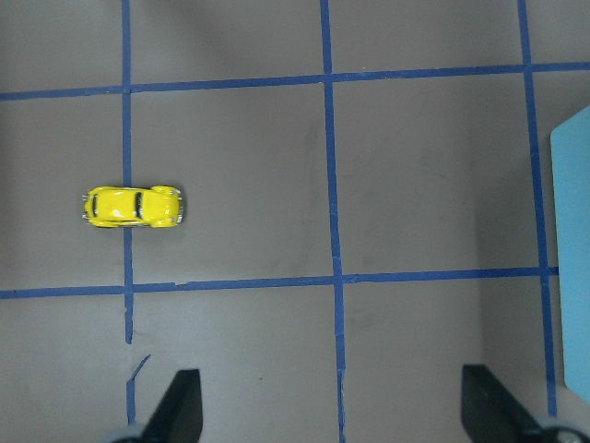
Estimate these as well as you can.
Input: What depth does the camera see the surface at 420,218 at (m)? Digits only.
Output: 0.501
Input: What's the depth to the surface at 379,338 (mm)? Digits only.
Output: 495
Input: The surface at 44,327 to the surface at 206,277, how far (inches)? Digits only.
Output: 8.0
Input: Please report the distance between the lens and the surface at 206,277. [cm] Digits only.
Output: 50.4
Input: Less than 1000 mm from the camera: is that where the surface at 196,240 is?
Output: yes
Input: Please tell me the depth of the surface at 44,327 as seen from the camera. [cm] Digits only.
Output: 50.6
